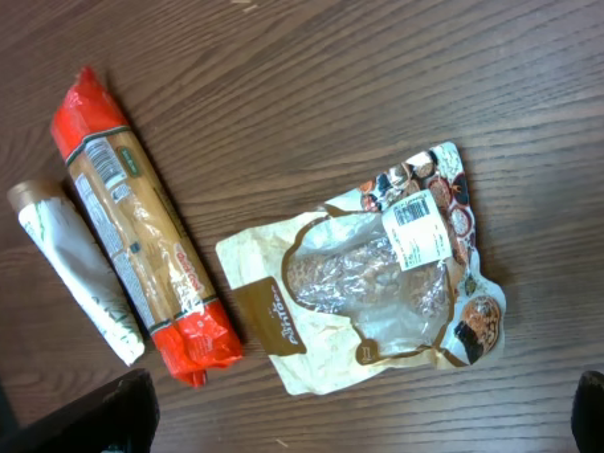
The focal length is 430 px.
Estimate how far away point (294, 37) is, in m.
0.340
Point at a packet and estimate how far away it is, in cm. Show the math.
Location: (364, 296)
Edge pixels: (335, 197), (401, 366)
Span in pixels = √((401 - 335)² + (366 - 197)²) = 181 px
True span ≈ 13.5 cm
Depth = focal length · true span / span in pixels = 430 · 13.5 / 181 = 32.1 cm
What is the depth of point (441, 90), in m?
0.305
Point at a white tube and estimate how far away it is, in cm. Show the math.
Location: (50, 219)
Edge pixels: (23, 183), (143, 347)
Span in pixels = √((143 - 23)² + (347 - 183)²) = 203 px
True span ≈ 21.1 cm
Depth = focal length · true span / span in pixels = 430 · 21.1 / 203 = 44.7 cm
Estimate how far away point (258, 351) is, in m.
0.406
